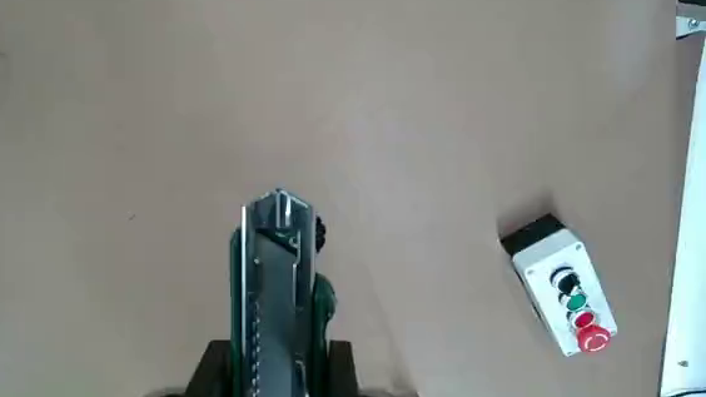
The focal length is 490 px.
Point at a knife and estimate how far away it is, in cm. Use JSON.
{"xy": [272, 327], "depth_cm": 14.3}
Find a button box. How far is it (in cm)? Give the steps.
Location: (558, 299)
Endpoints: (531, 222), (596, 351)
Apparent span = sqrt((596 - 531)^2 + (351 - 222)^2) = 144 px
Real span ≈ 17.7 cm
Depth = focal length * real span / apparent span = 490 * 17.7 / 144 = 60.2 cm
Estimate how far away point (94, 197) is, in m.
0.52
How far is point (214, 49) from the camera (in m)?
0.46
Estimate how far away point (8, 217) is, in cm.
52.6
